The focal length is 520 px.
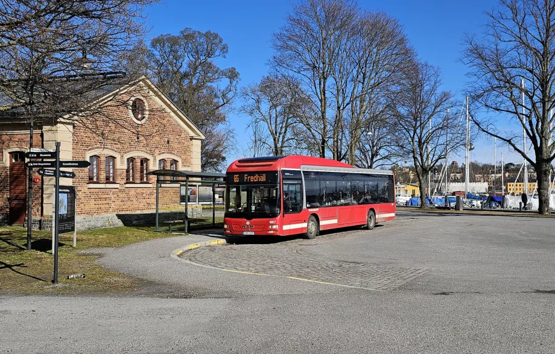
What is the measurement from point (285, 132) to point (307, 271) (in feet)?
107

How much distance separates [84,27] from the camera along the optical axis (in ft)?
37.4

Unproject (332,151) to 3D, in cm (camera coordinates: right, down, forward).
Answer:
(377, -175, 3600)

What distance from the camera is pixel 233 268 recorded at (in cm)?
1265

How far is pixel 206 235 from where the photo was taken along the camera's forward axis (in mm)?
20734

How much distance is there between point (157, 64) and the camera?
4444 cm

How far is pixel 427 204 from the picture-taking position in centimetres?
5897

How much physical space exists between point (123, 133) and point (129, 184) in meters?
2.41

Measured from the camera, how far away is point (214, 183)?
23.8m

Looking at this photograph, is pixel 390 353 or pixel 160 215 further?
pixel 160 215

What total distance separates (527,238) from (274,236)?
9.91 m

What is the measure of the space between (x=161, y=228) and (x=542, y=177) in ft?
86.8

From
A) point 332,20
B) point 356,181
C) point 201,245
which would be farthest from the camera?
point 332,20

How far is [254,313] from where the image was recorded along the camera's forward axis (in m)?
7.45

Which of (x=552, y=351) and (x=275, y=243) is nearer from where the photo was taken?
(x=552, y=351)

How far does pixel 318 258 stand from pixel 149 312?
7.68m

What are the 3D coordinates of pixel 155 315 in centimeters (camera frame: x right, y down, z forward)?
(-171, 196, 735)

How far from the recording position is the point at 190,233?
21.6m

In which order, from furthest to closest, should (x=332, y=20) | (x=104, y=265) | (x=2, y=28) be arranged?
(x=332, y=20)
(x=104, y=265)
(x=2, y=28)

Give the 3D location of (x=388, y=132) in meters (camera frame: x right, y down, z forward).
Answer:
(9.64, -3.83, 45.38)

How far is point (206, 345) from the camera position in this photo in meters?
5.81

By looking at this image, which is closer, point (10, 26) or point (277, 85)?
point (10, 26)

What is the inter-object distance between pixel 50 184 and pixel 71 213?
20.6 feet
